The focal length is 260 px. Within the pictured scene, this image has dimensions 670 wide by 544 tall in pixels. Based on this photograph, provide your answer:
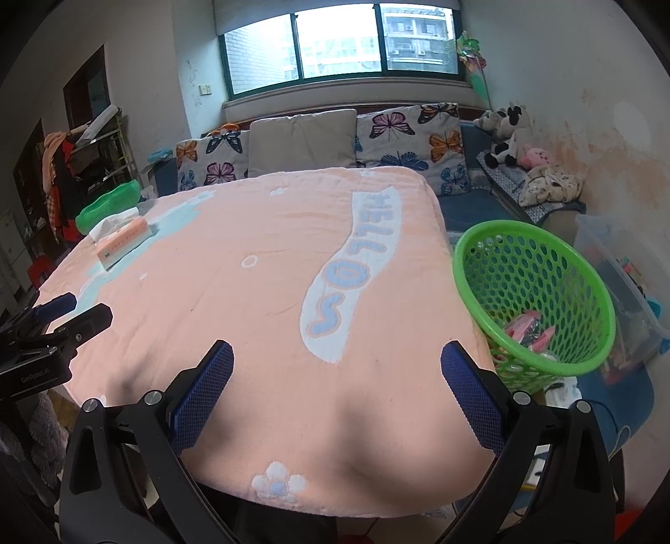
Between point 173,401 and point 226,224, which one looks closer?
point 173,401

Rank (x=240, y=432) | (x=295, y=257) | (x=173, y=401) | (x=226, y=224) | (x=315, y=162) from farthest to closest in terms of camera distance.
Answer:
(x=315, y=162) → (x=226, y=224) → (x=295, y=257) → (x=240, y=432) → (x=173, y=401)

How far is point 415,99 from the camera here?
163.2cm

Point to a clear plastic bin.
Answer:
(620, 268)

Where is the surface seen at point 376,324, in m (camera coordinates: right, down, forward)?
(0.039, 0.055, 0.254)

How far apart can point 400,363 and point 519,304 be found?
35.4 cm

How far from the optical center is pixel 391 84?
1.587 m

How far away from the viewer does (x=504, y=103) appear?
1042 mm

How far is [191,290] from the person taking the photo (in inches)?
12.83

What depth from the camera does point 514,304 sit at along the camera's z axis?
0.418 m

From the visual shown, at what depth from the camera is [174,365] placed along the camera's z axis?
229 mm

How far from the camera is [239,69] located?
5.493 ft

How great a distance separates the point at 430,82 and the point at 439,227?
74.63 inches

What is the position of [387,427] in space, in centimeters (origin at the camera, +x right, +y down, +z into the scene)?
(4.0, 12.3, 17.2)

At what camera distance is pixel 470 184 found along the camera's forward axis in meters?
1.249

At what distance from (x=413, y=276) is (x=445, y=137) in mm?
1129

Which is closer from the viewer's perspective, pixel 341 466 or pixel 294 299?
pixel 341 466

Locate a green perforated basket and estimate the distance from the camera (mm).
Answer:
(532, 293), 378 mm

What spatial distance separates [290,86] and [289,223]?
197.3 cm
